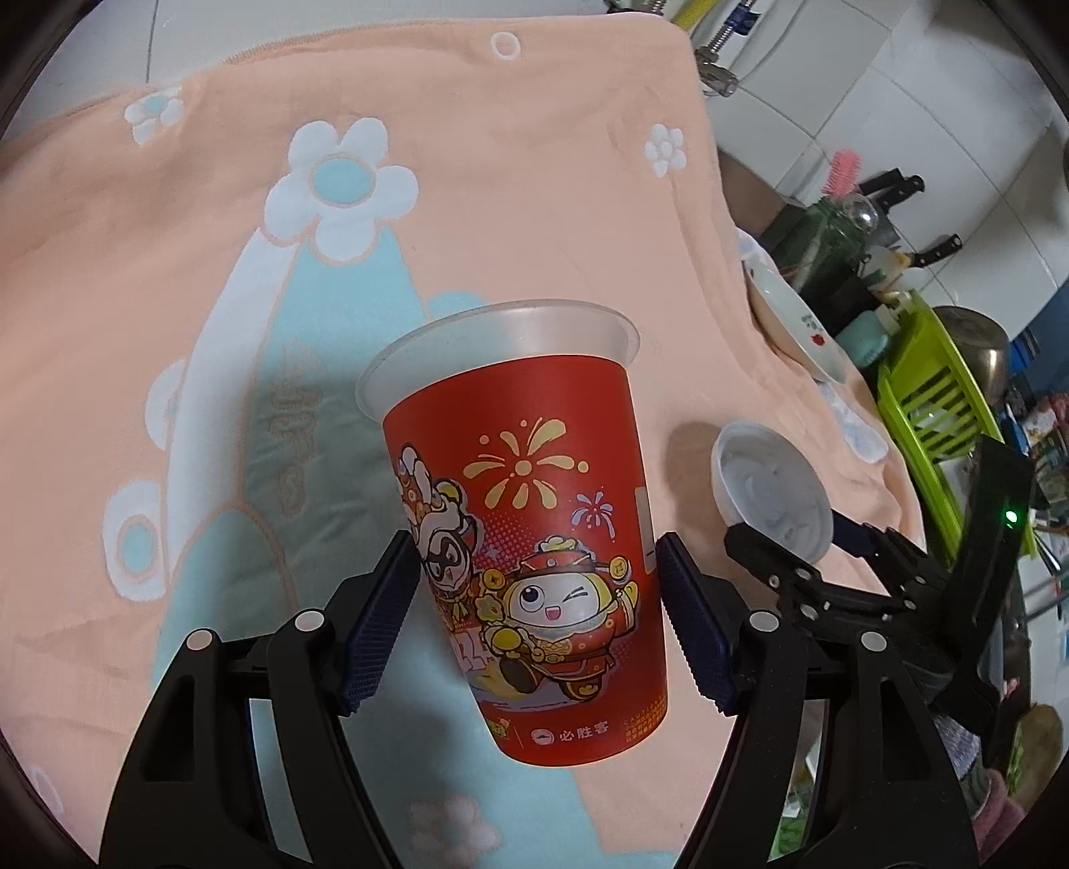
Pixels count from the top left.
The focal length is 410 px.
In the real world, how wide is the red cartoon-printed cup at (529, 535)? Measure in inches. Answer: 2.4 in
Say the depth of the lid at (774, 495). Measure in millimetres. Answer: 214 mm
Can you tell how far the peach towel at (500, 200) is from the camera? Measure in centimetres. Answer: 25.5 cm
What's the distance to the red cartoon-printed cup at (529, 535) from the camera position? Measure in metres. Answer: 0.089 m
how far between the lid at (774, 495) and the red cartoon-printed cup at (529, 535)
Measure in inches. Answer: 7.5 in
